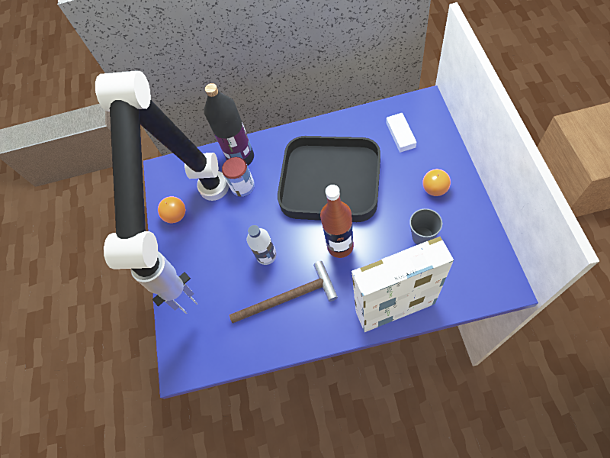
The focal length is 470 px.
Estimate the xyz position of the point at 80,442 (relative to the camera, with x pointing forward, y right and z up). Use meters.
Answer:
(2.002, -0.959, -0.910)

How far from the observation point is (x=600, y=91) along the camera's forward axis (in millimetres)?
2443

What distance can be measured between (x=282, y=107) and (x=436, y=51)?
1420 millimetres

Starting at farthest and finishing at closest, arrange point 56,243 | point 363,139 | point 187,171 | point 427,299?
point 56,243 → point 363,139 → point 187,171 → point 427,299

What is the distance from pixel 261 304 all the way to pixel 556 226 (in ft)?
2.363

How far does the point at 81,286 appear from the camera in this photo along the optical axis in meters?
2.325

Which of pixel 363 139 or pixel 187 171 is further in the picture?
pixel 363 139

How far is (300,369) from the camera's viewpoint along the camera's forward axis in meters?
2.020

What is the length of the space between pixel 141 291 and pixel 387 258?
5.416 ft

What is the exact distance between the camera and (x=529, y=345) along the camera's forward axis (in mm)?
1946

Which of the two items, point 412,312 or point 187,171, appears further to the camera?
point 187,171

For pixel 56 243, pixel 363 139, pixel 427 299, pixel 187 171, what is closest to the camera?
pixel 427 299

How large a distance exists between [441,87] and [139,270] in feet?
3.528

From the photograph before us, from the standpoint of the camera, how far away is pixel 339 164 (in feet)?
4.667

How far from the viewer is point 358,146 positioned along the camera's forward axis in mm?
1437

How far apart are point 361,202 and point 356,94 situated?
56.7 cm

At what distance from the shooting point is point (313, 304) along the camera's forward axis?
124.5 centimetres

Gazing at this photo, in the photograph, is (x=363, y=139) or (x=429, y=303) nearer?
(x=429, y=303)

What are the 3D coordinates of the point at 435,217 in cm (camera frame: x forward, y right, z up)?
(123.4, 34.4, 2.9)

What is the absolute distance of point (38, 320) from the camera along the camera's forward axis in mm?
2276

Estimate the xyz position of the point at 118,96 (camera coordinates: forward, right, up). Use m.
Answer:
(0.872, -0.347, 0.246)

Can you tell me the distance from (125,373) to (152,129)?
1.473m

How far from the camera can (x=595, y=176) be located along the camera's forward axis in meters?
1.851
